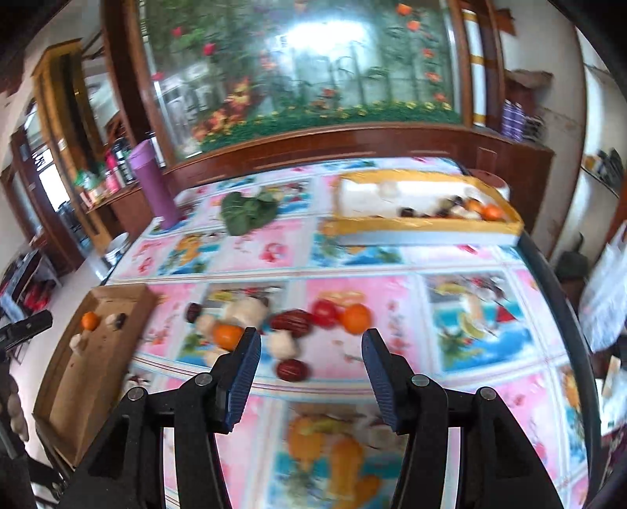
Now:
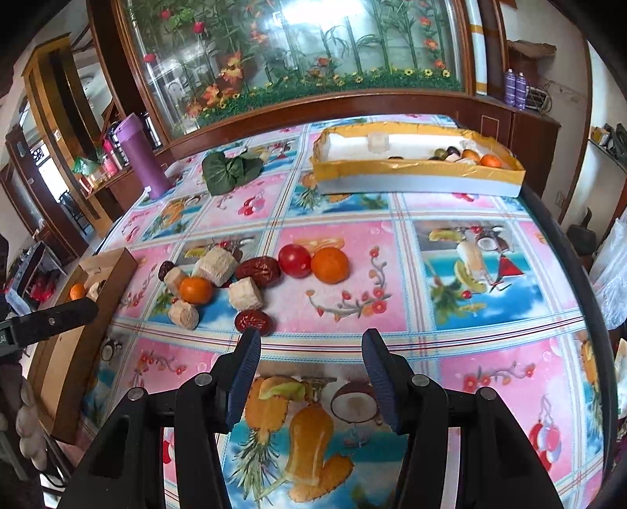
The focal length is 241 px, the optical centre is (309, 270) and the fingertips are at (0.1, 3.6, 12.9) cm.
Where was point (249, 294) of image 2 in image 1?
[288, 346]
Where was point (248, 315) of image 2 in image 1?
[287, 364]
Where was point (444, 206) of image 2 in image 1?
[450, 259]
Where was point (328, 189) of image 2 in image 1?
[346, 241]
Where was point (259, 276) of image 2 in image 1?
[295, 329]
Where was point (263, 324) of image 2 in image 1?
[300, 371]
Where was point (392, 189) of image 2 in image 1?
[404, 242]
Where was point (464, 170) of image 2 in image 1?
[469, 227]
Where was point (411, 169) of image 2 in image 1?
[423, 226]
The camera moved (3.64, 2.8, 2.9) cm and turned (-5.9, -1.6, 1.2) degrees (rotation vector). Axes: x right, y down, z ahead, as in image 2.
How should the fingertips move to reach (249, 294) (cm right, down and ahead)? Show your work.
Same point in image 1: (288, 346)
Lens distortion: small
Corrected for the turn = (288, 346) rotated by (5.9, 1.6, -1.2) degrees = (297, 320)
Parallax in x = 297 - 249 = 48 px
Pixels from centre = 297 - 309 = -12 px
Depth = (focal length × move right - pixels from centre × move ahead) / parallax = (241 × 3.64 - (-12) × 2.9) / 48 = (877.24 - (-34.8)) / 48 = 912.04 / 48 = 19.0 cm
Right of the camera ≈ -4.9 cm
Down from the camera ≈ 2.0 cm
From the fingertips = (right, down, depth) - fingertips = (-4.9, 2.0, 19.0) - (0.1, 3.6, 12.9) = (-5.0, -1.6, 6.1) cm
Between the fingers? no
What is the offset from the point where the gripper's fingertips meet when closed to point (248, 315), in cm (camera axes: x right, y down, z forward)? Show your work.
Same point in image 1: (287, 364)
Lens distortion: small
Corrected for the turn = (287, 364) rotated by (5.9, 1.6, -1.2) degrees = (296, 337)
Parallax in x = 296 - 248 = 48 px
Pixels from centre = 296 - 309 = -13 px
Depth = (focal length × move right - pixels from centre × move ahead) / parallax = (241 × 3.64 - (-13) × 2.9) / 48 = (877.24 - (-37.7)) / 48 = 914.94 / 48 = 19.1 cm
Right of the camera ≈ -5.1 cm
Down from the camera ≈ 3.7 cm
From the fingertips = (right, down, depth) - fingertips = (-5.1, 3.7, 19.1) - (0.1, 3.6, 12.9) = (-5.2, 0.1, 6.2) cm
Between the fingers? no
